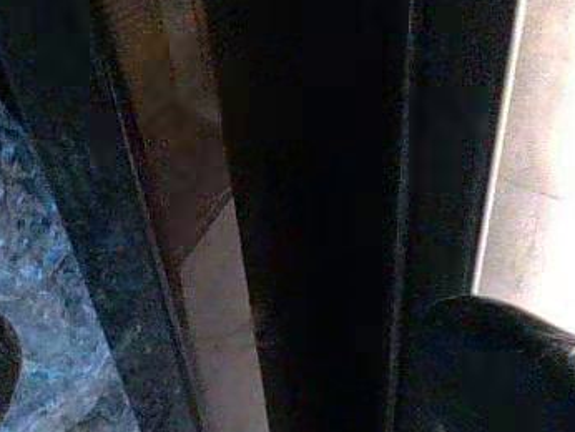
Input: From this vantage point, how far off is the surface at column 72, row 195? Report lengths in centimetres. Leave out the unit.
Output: 10.3
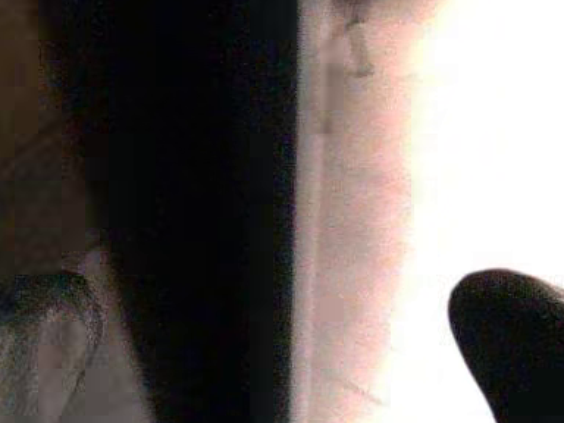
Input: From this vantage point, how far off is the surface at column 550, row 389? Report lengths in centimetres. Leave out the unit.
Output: 8.0
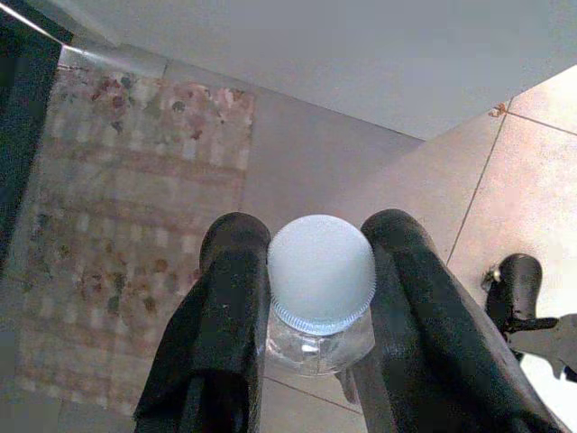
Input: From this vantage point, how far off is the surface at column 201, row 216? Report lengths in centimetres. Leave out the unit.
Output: 67.8
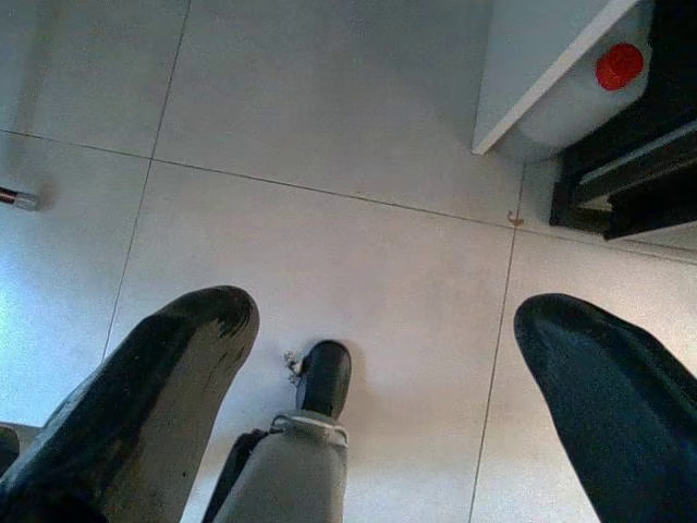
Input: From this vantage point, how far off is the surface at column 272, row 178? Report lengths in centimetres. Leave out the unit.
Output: 68.4
